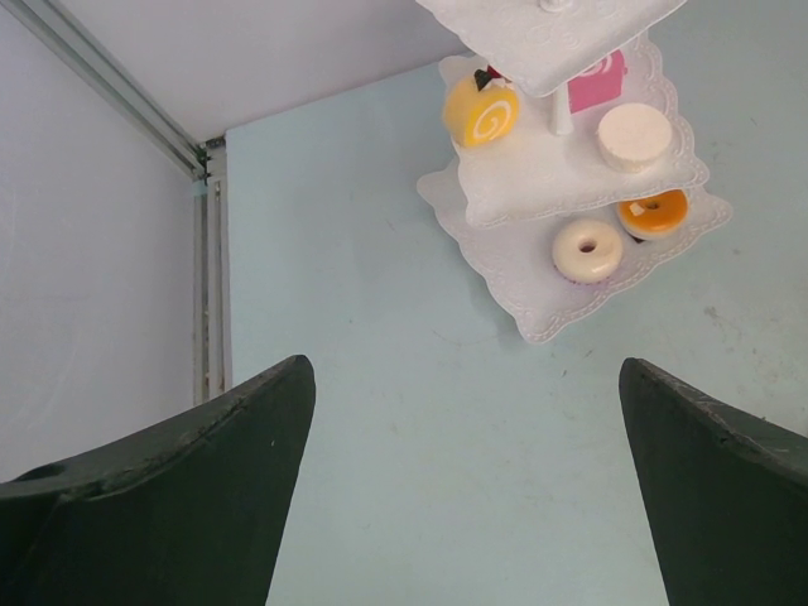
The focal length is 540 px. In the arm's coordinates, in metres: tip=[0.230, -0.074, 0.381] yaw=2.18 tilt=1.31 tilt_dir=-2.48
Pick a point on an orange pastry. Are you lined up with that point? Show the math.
Orange pastry: pixel (652, 212)
Where the gripper would land if lowered straight down: (550, 491)
Error right in the picture ≈ 0.117 m
Error up in the picture ≈ 0.252 m
Picture right, in the arm's axes = (cos(yaw), sin(yaw)) = (cos(2.18), sin(2.18)) = (-0.572, 0.820)
Picture up, in the arm's axes = (-sin(yaw), cos(yaw)) = (-0.820, -0.572)
Move = error right · picture right + error up · picture up = 0.117 · (-0.572, 0.820) + 0.252 · (-0.820, -0.572) = (-0.274, -0.048) m
Goal = tip + move = (0.230, -0.074) + (-0.274, -0.048) = (-0.044, -0.122) m
Distance to move = √((-0.274)² + (-0.048)²) = 0.278 m
Lined up (within 0.02 m)? 0.278 ≥ 0.02, so no
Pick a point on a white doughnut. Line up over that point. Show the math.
White doughnut: pixel (587, 249)
Where the gripper would land if lowered straight down: (550, 491)
Error right in the picture ≈ 0.053 m
Error up in the picture ≈ 0.225 m
Picture right, in the arm's axes = (cos(yaw), sin(yaw)) = (cos(2.18), sin(2.18)) = (-0.572, 0.820)
Picture up, in the arm's axes = (-sin(yaw), cos(yaw)) = (-0.820, -0.572)
Move = error right · picture right + error up · picture up = 0.053 · (-0.572, 0.820) + 0.225 · (-0.820, -0.572) = (-0.215, -0.085) m
Goal = tip + move = (0.230, -0.074) + (-0.215, -0.085) = (0.015, -0.159) m
Distance to move = √((-0.215)² + (-0.085)²) = 0.231 m
Already lined up (within 0.02 m)? 0.231 ≥ 0.02, so no
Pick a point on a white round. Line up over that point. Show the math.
White round: pixel (634, 135)
Where the gripper would land if lowered straight down: (550, 491)
Error right in the picture ≈ 0.092 m
Error up in the picture ≈ 0.250 m
Picture right, in the arm's axes = (cos(yaw), sin(yaw)) = (cos(2.18), sin(2.18)) = (-0.572, 0.820)
Picture up, in the arm's axes = (-sin(yaw), cos(yaw)) = (-0.820, -0.572)
Move = error right · picture right + error up · picture up = 0.092 · (-0.572, 0.820) + 0.250 · (-0.820, -0.572) = (-0.258, -0.068) m
Goal = tip + move = (0.230, -0.074) + (-0.258, -0.068) = (-0.028, -0.142) m
Distance to move = √((-0.258)² + (-0.068)²) = 0.267 m
Already lined up (within 0.02 m)? 0.267 ≥ 0.02, so no
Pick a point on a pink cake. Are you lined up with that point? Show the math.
Pink cake: pixel (596, 91)
Where the gripper would land if lowered straight down: (550, 491)
Error right in the picture ≈ 0.068 m
Error up in the picture ≈ 0.307 m
Picture right, in the arm's axes = (cos(yaw), sin(yaw)) = (cos(2.18), sin(2.18)) = (-0.572, 0.820)
Picture up, in the arm's axes = (-sin(yaw), cos(yaw)) = (-0.820, -0.572)
Move = error right · picture right + error up · picture up = 0.068 · (-0.572, 0.820) + 0.307 · (-0.820, -0.572) = (-0.291, -0.120) m
Goal = tip + move = (0.230, -0.074) + (-0.291, -0.120) = (-0.061, -0.194) m
Distance to move = √((-0.291)² + (-0.120)²) = 0.315 m
Lined up (within 0.02 m)? 0.315 ≥ 0.02, so no
